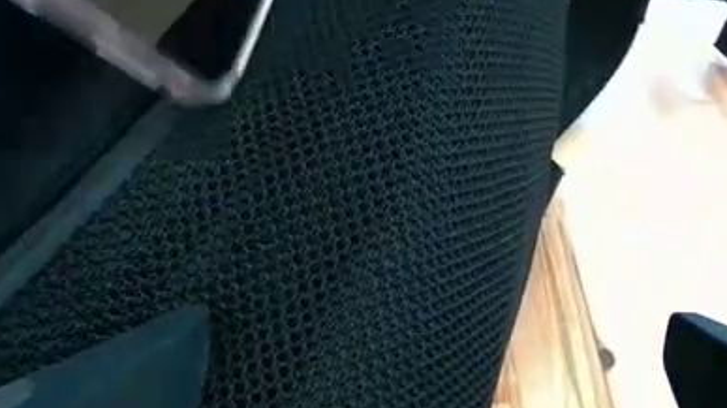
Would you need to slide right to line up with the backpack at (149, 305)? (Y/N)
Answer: N.
